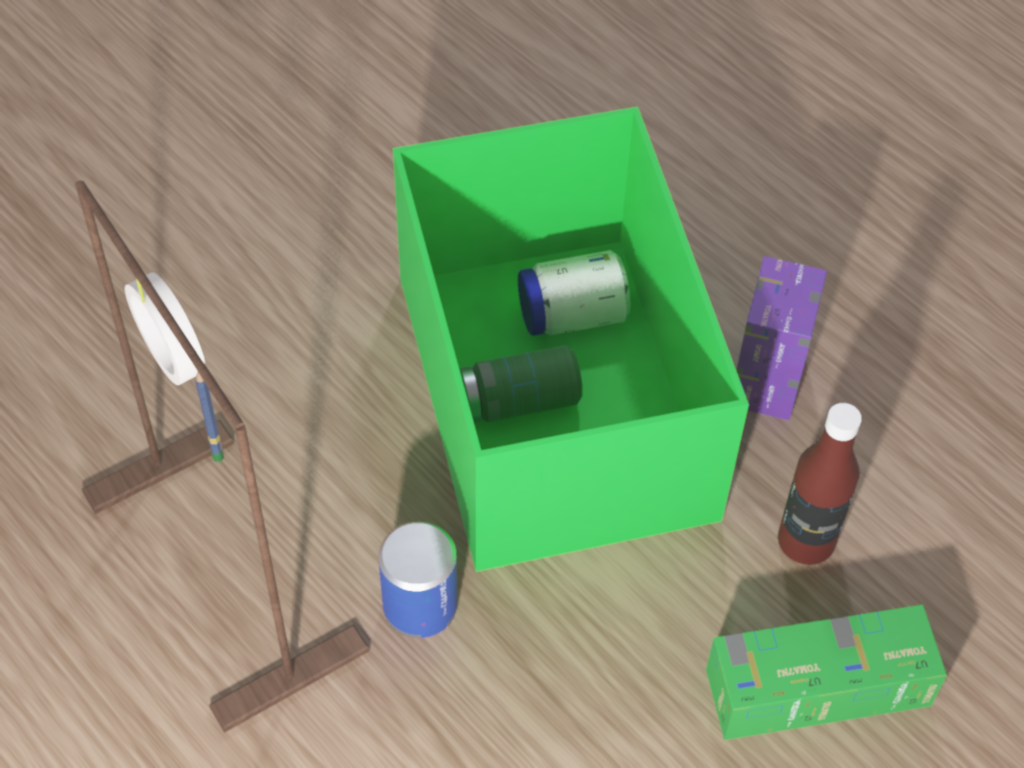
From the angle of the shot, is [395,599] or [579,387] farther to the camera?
[579,387]

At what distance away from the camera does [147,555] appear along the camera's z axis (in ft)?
6.047

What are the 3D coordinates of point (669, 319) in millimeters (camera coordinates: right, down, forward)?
(165, -68, 1909)

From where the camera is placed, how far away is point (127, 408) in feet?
6.368

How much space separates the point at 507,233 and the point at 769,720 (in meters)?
0.617

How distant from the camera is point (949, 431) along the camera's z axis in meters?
1.942

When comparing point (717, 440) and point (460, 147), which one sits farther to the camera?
point (460, 147)

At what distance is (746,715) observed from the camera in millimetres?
1699

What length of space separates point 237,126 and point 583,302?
0.508 meters

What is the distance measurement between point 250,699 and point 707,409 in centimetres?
51.7

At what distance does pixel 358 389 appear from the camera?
195.9cm

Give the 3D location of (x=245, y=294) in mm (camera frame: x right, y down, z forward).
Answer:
(-297, -100, 2027)

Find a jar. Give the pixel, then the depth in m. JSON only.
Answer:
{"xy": [574, 294], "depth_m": 1.942}

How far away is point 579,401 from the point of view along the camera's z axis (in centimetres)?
195.2

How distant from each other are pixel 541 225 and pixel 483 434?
0.253 meters

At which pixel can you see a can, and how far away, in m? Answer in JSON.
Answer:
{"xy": [418, 579], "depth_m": 1.710}

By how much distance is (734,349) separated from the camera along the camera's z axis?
199.7 centimetres

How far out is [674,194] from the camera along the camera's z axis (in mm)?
2118

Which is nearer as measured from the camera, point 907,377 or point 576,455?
point 576,455
